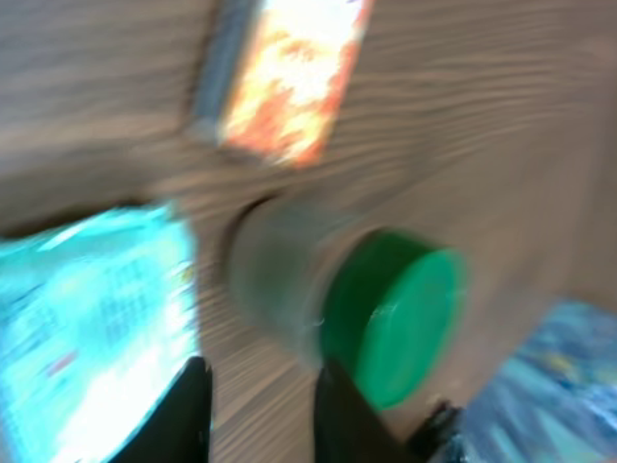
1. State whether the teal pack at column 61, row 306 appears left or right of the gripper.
Left
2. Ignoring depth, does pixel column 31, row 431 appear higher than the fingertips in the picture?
No
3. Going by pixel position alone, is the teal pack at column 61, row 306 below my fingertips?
No
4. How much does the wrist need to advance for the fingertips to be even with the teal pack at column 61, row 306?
Roughly 0.035 meters
